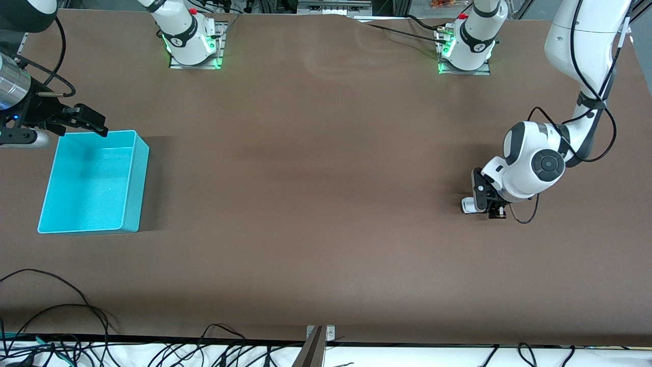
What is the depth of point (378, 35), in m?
1.28
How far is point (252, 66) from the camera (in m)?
1.25
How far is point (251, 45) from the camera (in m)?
1.28
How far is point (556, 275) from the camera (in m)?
1.01
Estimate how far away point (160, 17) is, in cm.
105.9
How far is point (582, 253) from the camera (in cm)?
103.6
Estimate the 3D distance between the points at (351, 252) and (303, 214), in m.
0.19
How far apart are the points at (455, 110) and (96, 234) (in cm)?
126.8
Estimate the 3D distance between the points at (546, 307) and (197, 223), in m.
1.09
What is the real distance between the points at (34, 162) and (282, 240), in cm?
90.0
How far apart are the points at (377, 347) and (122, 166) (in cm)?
100.3
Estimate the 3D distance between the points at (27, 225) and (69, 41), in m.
0.73
